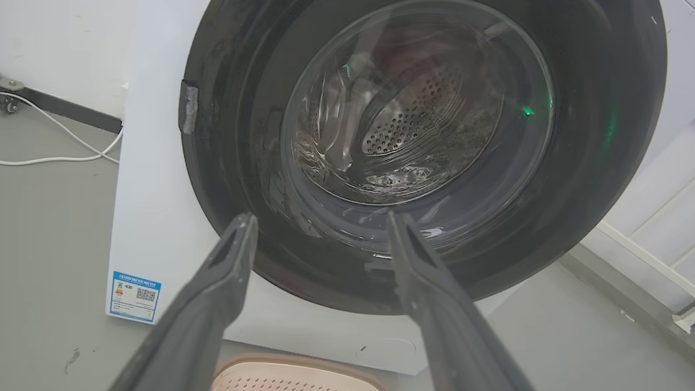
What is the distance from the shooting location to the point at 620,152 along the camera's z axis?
0.367 meters

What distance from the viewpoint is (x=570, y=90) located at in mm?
347

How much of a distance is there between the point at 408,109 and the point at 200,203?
10.94 inches

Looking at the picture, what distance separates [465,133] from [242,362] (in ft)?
1.420

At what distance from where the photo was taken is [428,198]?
496 millimetres

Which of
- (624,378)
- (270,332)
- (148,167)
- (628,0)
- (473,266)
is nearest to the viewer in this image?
(628,0)

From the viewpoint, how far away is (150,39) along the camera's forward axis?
0.303 metres

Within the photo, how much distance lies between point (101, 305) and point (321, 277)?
0.425m

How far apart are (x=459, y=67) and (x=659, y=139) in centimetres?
28.1

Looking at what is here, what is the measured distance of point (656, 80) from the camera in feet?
1.049

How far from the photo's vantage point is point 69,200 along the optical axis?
0.701 m

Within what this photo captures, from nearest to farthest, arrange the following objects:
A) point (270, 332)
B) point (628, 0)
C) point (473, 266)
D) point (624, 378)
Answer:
point (628, 0), point (473, 266), point (270, 332), point (624, 378)

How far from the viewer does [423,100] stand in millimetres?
416

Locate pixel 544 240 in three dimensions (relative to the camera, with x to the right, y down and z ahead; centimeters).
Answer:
(25.7, 5.9, 43.9)

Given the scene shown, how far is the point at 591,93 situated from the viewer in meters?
0.343

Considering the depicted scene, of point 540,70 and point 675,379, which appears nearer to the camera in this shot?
point 540,70

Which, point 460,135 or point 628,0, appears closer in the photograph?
point 628,0

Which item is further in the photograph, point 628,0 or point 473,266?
point 473,266

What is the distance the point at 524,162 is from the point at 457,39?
0.171m

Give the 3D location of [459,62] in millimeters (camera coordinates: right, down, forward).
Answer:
(125, -149, 377)

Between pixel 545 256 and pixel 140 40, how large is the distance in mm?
535

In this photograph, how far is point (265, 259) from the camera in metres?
0.430

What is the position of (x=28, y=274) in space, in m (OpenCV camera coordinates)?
(-0.570, 0.142, 0.538)
